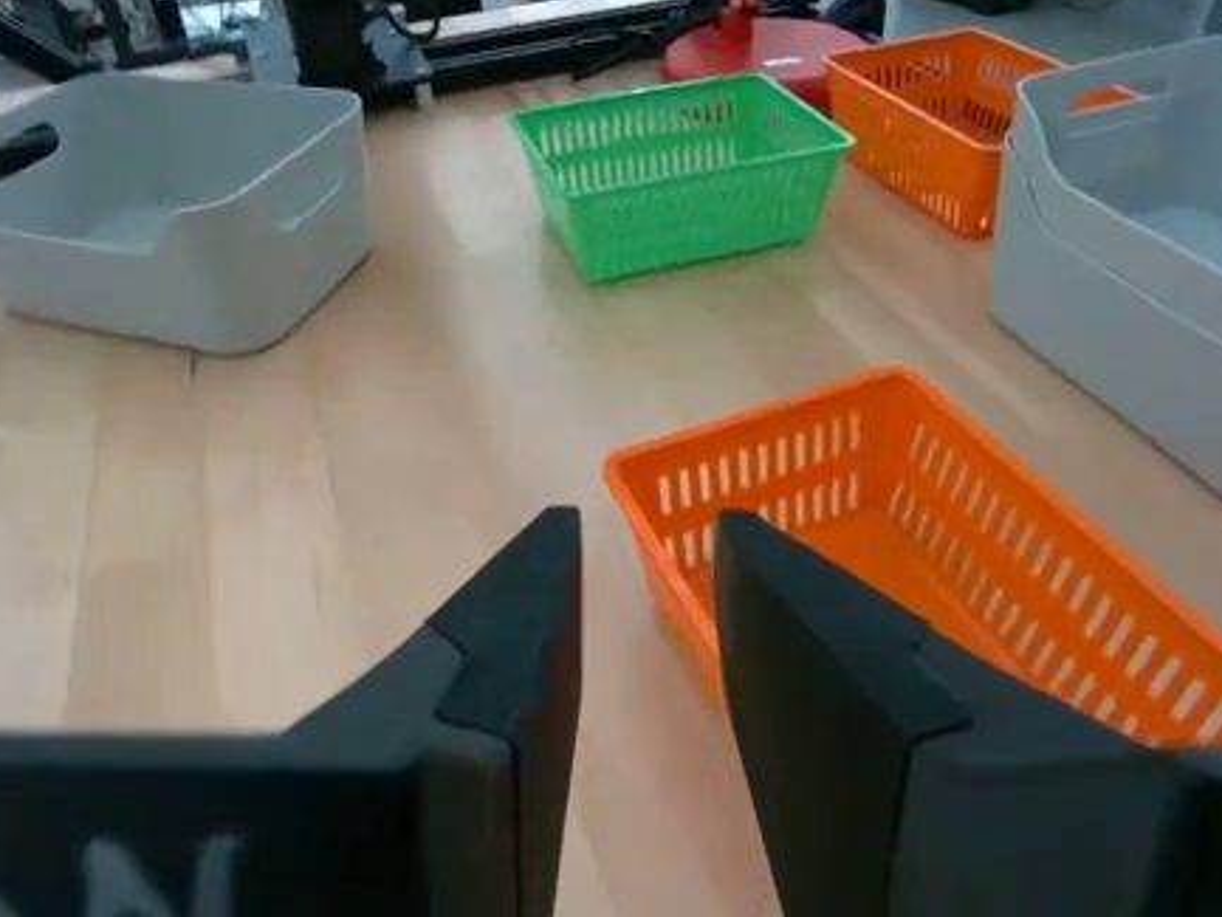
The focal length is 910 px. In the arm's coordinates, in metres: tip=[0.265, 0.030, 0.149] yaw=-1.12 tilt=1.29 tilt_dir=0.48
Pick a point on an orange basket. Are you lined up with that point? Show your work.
Orange basket: at (862, 464)
Where the gripper would land if lowered straight down: below the picture
Offset right in the picture ≈ 0.082 m
Offset up in the picture ≈ 0.166 m
Picture right, in the arm's axes = (cos(yaw), sin(yaw)) = (cos(-1.12), sin(-1.12)) = (0.436, -0.900)
Picture up, in the arm's axes = (-sin(yaw), cos(yaw)) = (0.900, 0.436)
Move = offset right × picture right + offset up × picture up = 0.082 × (0.436, -0.900) + 0.166 × (0.900, 0.436) = (0.185, -0.001) m
Goal = tip + move = (0.265, 0.030) + (0.185, -0.001) = (0.450, 0.029) m
Distance to move = √(0.185² + (-0.001)²) = 0.185 m
Lined up (within 0.02 m)? 0.185 ≥ 0.02, so no
